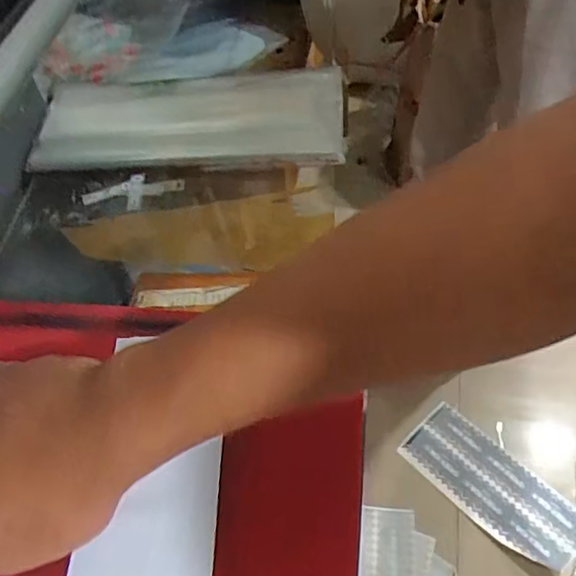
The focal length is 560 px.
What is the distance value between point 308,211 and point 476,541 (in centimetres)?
80.4

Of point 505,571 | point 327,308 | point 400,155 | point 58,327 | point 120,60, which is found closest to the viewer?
point 327,308

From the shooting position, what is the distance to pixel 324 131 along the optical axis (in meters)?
0.645

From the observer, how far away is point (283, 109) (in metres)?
0.650

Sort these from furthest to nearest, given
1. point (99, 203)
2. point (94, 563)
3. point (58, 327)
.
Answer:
point (99, 203), point (58, 327), point (94, 563)

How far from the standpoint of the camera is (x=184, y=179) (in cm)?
62.4

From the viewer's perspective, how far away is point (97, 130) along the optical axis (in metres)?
0.663

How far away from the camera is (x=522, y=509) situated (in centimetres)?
108.1

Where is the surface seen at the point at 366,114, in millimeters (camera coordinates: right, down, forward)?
(248, -546, 1775)

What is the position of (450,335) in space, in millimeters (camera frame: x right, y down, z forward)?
(71, 21, 245)

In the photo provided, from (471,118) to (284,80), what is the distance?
1.412 ft

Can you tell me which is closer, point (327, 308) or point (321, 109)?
point (327, 308)

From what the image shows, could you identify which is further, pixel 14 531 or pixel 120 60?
pixel 120 60

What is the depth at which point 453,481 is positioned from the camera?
1.114 meters

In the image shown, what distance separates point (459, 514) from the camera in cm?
108.7

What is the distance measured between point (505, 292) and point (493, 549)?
985 millimetres

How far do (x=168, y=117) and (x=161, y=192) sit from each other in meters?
0.098

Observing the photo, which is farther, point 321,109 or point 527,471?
point 527,471

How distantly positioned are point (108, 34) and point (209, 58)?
15.2 centimetres

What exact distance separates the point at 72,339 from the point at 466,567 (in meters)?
0.946

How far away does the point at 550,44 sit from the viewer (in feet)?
2.298

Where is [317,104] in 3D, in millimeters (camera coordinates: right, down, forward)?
(35, -218, 667)

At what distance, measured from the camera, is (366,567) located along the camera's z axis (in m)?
1.033
